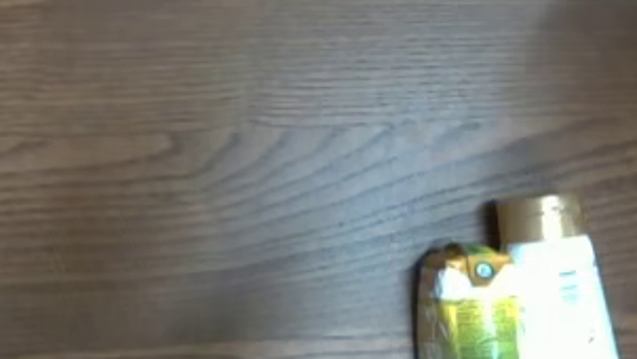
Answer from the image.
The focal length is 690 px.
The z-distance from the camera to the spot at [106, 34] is 16.1 inches.
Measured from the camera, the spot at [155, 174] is 15.9 inches away.
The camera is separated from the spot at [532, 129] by 16.7 inches.
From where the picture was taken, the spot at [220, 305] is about 15.7 inches away.
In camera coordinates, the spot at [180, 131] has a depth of 16.0 inches.
